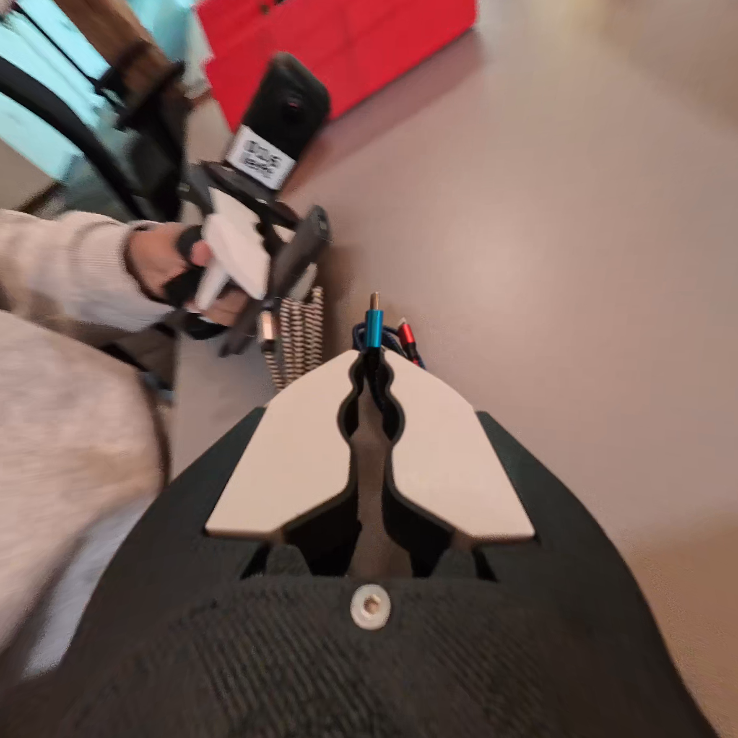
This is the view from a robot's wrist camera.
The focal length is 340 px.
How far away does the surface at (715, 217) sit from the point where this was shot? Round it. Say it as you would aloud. Nineteen centimetres.
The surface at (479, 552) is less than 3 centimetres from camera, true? Nope.
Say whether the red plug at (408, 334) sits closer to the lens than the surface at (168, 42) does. Yep.
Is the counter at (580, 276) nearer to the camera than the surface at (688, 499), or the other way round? The surface at (688, 499).
